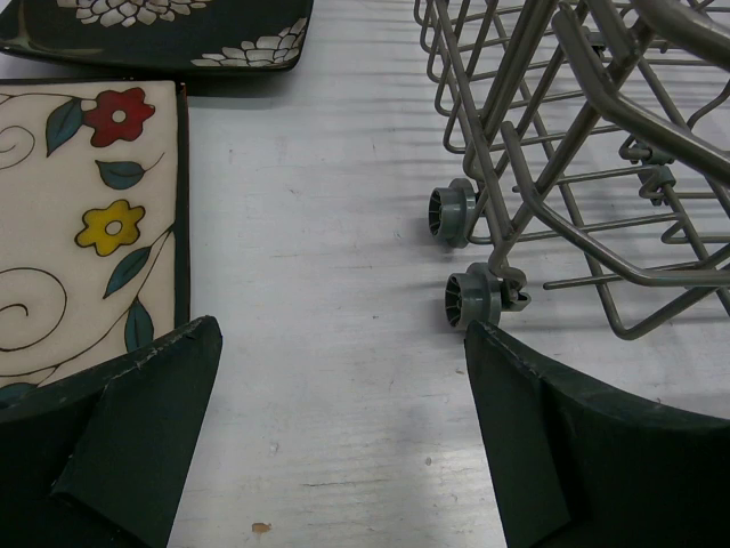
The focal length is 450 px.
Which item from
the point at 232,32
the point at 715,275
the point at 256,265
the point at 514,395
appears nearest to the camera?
the point at 514,395

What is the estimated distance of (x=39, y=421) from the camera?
2.62 inches

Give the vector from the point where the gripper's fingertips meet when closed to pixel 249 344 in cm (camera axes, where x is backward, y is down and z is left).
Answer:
(-5.8, 1.4, 4.4)

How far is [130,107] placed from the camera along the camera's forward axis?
10.29 inches

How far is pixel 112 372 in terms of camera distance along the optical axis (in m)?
0.094

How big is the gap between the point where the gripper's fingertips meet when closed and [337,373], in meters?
0.060

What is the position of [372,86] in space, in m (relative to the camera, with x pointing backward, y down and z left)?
(-0.310, -0.133, -0.011)

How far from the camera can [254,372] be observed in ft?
0.658

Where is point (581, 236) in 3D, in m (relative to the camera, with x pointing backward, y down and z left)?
(-0.131, -0.012, -0.066)

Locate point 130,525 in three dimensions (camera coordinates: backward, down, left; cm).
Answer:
(-9.3, 5.2, 4.7)

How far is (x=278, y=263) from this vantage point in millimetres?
231

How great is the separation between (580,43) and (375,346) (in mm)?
144

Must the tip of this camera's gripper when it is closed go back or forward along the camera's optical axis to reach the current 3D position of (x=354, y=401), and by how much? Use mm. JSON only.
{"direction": "forward", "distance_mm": 48}

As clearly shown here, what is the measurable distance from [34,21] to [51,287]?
20.8 centimetres

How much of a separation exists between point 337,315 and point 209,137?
0.143m

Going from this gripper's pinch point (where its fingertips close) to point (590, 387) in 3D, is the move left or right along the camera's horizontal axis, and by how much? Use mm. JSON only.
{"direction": "right", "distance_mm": 51}

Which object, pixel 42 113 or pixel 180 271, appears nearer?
pixel 180 271

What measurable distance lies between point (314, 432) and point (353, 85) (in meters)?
0.233

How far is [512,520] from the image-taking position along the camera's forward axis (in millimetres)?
104

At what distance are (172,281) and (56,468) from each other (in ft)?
0.471

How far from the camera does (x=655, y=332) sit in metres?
0.227

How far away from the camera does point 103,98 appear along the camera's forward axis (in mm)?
263

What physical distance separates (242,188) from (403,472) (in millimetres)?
171

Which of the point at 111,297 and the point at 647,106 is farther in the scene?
the point at 647,106

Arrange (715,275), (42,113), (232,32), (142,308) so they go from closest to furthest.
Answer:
(715,275), (142,308), (42,113), (232,32)

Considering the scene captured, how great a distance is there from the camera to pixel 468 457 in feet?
0.620

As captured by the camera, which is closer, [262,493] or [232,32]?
[262,493]
